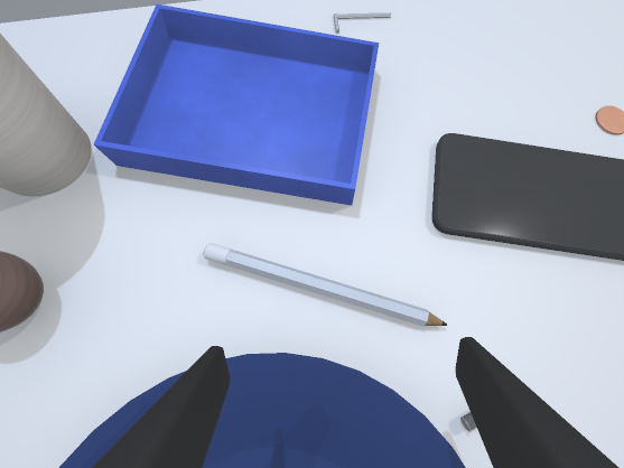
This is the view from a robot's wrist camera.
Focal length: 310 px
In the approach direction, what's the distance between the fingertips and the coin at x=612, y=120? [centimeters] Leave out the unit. 17.1
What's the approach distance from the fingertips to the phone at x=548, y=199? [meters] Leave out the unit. 0.119
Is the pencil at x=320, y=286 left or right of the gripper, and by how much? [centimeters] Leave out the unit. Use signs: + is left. 1.0
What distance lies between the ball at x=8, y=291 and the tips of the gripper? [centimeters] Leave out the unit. 16.6
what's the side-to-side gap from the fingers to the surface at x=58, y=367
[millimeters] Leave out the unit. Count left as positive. 151
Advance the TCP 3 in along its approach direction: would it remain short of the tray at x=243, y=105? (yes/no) yes
